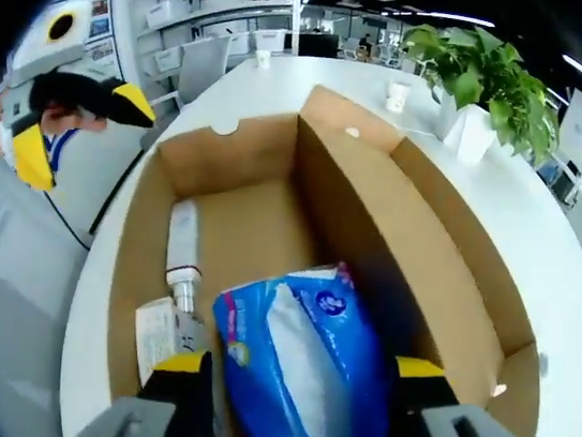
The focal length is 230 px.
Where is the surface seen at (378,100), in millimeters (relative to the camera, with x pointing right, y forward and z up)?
(245, 554, 351)

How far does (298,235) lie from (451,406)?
0.192 m

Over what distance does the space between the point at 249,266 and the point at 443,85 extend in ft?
1.569

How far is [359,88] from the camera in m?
0.630

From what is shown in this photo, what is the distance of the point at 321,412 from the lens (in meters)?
0.079

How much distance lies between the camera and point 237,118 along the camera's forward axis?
1.396ft

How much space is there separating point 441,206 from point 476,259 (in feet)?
0.243

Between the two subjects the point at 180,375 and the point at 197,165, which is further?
the point at 197,165

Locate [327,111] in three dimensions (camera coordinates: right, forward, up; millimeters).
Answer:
(38, 228, 119)

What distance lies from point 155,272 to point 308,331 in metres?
0.127

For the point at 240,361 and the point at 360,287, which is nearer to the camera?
the point at 240,361

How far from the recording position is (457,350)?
82 mm

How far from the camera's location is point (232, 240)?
8.53 inches

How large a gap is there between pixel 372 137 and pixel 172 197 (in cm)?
25.1

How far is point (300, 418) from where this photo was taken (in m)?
0.078

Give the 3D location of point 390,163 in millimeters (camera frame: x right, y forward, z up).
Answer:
(126, 265, 74)

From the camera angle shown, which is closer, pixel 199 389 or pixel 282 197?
pixel 199 389

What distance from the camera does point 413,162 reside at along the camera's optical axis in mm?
255

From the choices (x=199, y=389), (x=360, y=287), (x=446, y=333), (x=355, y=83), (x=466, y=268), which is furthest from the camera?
(x=355, y=83)

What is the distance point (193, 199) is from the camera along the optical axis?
25.6cm

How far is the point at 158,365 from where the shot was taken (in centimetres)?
7.5

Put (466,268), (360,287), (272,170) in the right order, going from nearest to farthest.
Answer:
(360,287)
(466,268)
(272,170)

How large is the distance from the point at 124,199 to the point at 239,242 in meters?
0.215
